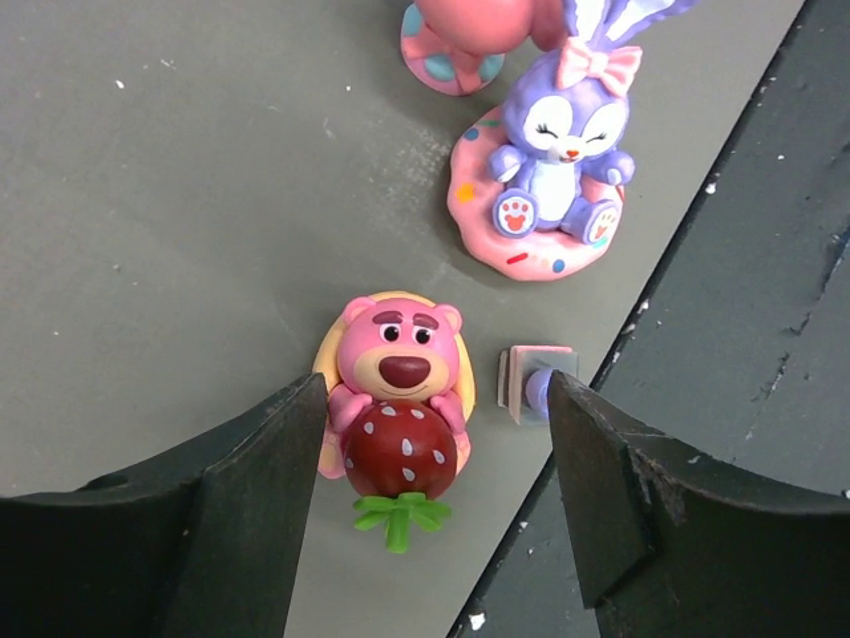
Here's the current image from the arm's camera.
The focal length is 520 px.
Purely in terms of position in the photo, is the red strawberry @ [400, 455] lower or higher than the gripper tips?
lower
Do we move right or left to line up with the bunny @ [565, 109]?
right
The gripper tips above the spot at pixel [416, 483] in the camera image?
yes
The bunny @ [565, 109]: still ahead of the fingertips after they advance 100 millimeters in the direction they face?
no
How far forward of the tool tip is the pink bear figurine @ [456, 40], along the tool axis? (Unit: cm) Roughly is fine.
8 centimeters
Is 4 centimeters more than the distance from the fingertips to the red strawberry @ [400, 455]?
yes
